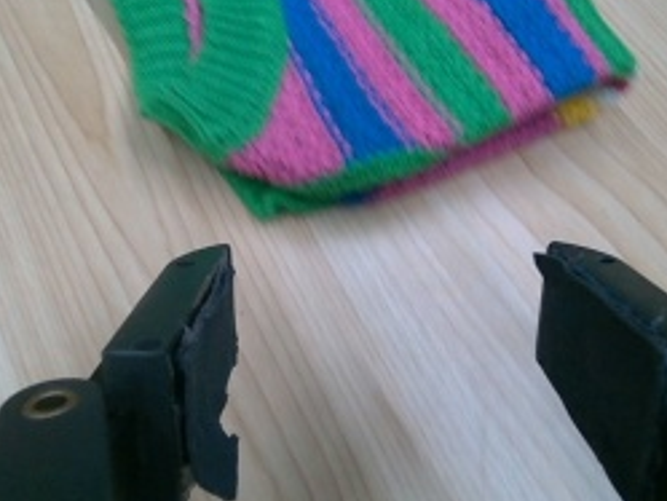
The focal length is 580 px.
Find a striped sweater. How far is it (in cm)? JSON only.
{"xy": [362, 52], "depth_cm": 16.1}
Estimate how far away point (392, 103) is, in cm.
15.5
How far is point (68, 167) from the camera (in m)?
0.15
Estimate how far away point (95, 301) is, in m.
0.14
